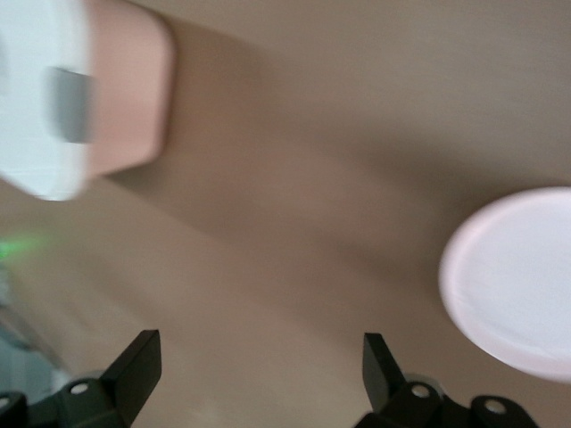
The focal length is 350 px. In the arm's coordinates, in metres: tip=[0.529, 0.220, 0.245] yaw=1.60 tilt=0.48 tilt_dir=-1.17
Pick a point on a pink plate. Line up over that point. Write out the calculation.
Pink plate: at (517, 277)
Where the gripper would land: (374, 210)
Gap right in the picture ~ 0.144 m
Gap up in the picture ~ -0.052 m
Picture right, in the arm's axes = (cos(yaw), sin(yaw)) = (cos(1.60), sin(1.60)) = (-0.029, 1.000)
Picture up, in the arm's axes = (-sin(yaw), cos(yaw)) = (-1.000, -0.029)
Move = gap right * picture right + gap up * picture up = 0.144 * (-0.029, 1.000) + (-0.052) * (-1.000, -0.029) = (0.048, 0.146) m
New position = tip + move = (0.529, 0.220) + (0.048, 0.146) = (0.577, 0.366) m
Length of the move = sqrt(0.048**2 + 0.146**2) = 0.154 m
Lined up before moving (within 0.02 m)? 0.154 >= 0.02, so no
